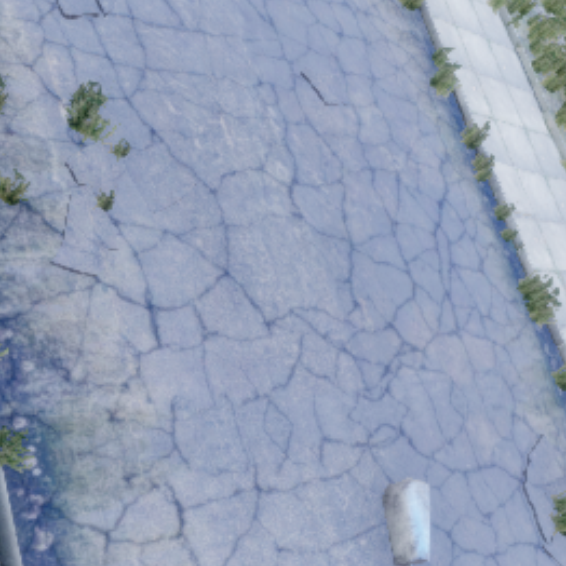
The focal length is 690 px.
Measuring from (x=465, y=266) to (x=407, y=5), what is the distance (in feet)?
16.7

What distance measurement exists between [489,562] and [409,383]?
2.30m

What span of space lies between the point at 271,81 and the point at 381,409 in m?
4.46

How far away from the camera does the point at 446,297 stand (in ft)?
32.0

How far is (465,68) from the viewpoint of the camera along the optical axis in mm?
13546

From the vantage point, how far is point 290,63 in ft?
32.8

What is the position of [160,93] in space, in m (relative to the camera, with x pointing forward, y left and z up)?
(8.09, 1.36, 1.96)

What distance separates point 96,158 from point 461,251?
18.8 ft

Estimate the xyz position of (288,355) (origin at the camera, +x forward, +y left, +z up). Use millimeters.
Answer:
(7340, -46, -812)

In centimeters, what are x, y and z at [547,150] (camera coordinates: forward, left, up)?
(1427, -495, 231)

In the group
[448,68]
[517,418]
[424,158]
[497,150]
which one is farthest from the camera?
[497,150]

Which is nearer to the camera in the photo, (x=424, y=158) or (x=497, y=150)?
(x=424, y=158)

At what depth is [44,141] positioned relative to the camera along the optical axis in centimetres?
673

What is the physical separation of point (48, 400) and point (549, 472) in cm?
700

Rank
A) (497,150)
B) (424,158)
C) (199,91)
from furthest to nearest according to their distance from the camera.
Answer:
1. (497,150)
2. (424,158)
3. (199,91)

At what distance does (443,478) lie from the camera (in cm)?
793

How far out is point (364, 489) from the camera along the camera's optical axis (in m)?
7.07

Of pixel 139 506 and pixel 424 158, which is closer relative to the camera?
pixel 139 506

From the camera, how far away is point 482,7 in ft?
50.4

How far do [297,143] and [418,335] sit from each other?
112 inches

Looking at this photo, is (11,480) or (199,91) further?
(199,91)

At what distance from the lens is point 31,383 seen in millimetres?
5391

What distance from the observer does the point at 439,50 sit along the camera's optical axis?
12.7 metres
